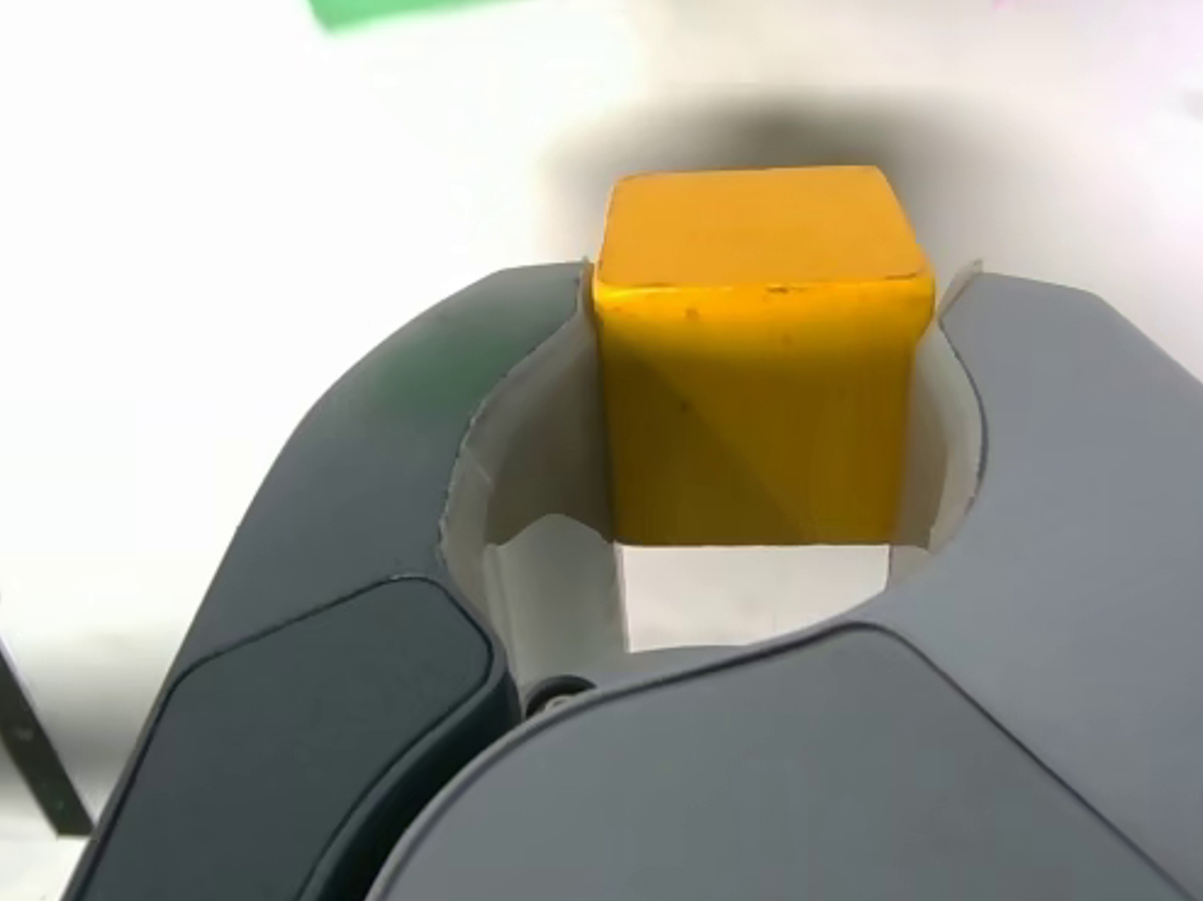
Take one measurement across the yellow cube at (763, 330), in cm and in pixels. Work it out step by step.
Real span ≈ 5.2 cm
Endpoints: (759, 171), (770, 543)
Apparent span = √((770 − 759)² + (543 − 171)²) = 372 px
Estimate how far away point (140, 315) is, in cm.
24.5
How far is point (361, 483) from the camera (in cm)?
8.6
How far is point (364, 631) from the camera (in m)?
0.07
